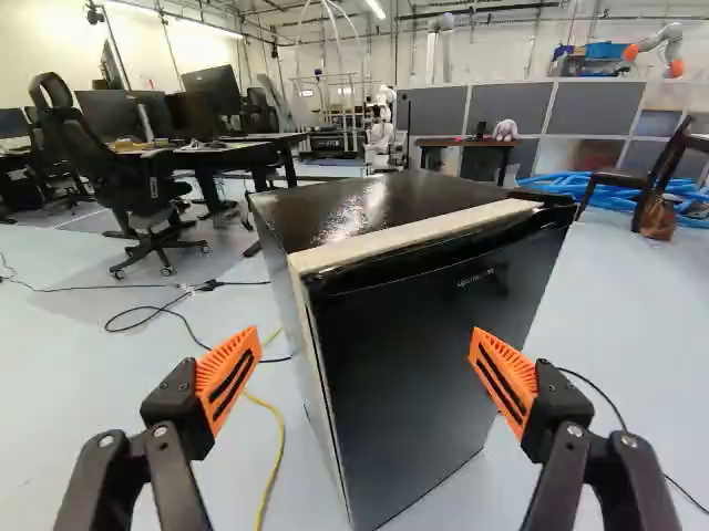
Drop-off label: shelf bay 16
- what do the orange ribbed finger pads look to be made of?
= They look like flexible plastic or rubber.
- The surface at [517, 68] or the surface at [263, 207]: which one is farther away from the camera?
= surface at [517, 68]
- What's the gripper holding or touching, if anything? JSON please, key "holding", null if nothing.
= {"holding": null}
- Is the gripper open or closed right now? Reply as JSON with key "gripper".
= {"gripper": "open"}
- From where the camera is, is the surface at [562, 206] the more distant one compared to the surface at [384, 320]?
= yes
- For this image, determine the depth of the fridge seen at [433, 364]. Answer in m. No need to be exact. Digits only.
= 0.43
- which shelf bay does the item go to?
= It goes to shelf bay 16.
